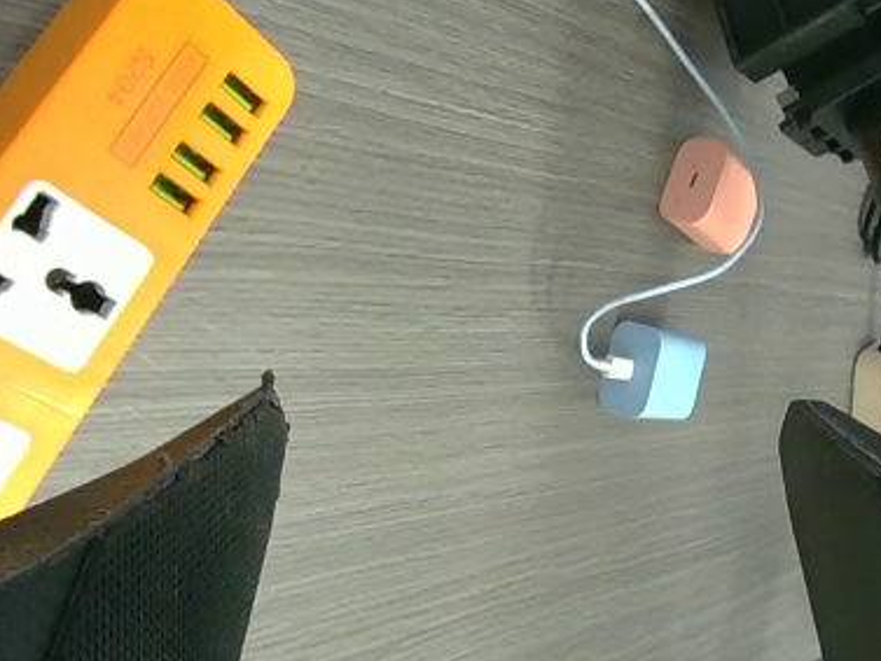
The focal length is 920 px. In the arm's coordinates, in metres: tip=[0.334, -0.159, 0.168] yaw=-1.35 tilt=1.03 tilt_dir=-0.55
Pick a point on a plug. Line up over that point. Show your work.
Plug: at (655, 374)
Where the gripper would land: (165, 299)
Gap right in the image ≈ 0.222 m
Gap up in the image ≈ -0.071 m
Image right, in the arm's axes = (cos(yaw), sin(yaw)) = (cos(-1.35), sin(-1.35)) = (0.219, -0.976)
Image up, in the arm's axes = (-sin(yaw), cos(yaw)) = (0.976, 0.219)
Move = gap right * image right + gap up * image up = 0.222 * (0.219, -0.976) + (-0.071) * (0.976, 0.219) = (-0.021, -0.232) m
Target = tip + move = (0.334, -0.159) + (-0.021, -0.232) = (0.313, -0.391) m
Distance to move = sqrt((-0.021)^2 + (-0.232)^2) = 0.233 m
Lined up already (within 0.02 m)? 0.233 >= 0.02, so no
